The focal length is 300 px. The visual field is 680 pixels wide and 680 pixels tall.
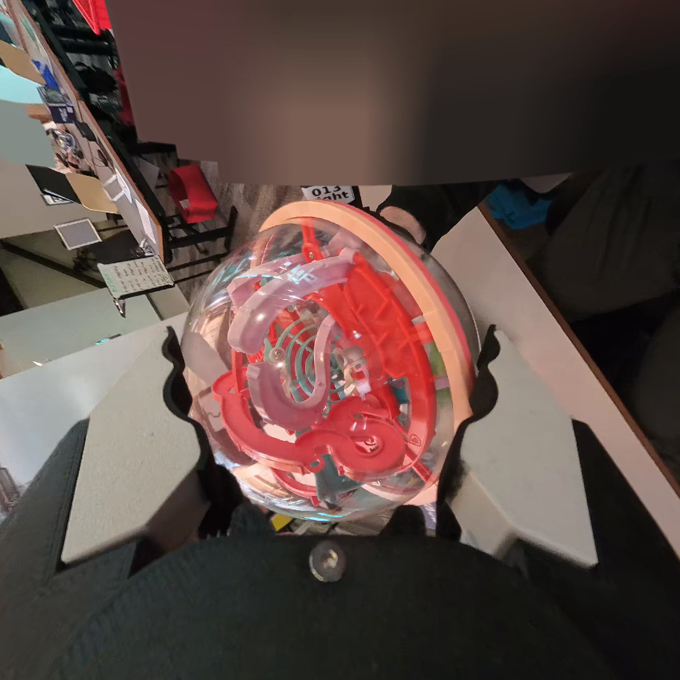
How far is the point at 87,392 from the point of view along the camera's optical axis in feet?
13.358

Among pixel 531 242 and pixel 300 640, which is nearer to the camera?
pixel 300 640

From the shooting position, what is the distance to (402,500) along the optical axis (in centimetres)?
13.0

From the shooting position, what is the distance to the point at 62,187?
2112mm

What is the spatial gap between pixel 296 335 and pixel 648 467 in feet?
2.707

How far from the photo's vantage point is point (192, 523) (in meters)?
0.066

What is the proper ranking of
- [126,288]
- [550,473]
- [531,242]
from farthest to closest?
[126,288]
[531,242]
[550,473]

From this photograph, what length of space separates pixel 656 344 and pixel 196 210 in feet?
10.645

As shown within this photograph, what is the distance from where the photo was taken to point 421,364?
11.7 centimetres

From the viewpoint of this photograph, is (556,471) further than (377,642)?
Yes

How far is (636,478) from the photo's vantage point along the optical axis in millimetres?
636

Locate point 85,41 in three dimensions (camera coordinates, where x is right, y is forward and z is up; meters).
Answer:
(-2.474, 2.948, 2.881)

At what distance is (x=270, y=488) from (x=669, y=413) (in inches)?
30.00

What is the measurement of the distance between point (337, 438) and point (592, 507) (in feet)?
0.275

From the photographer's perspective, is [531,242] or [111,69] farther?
[111,69]

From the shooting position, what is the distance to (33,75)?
244.0cm

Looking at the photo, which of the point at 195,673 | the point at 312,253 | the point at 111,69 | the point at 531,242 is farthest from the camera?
the point at 111,69

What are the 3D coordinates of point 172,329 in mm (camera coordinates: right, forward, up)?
(-68, 121, 4)

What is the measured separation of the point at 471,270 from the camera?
0.704 metres

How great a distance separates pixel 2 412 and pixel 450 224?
218.66 inches

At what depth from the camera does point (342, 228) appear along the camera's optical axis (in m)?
0.130

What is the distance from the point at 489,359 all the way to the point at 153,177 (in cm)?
418.3

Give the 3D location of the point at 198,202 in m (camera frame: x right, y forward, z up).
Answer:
(-1.312, 2.791, 1.261)
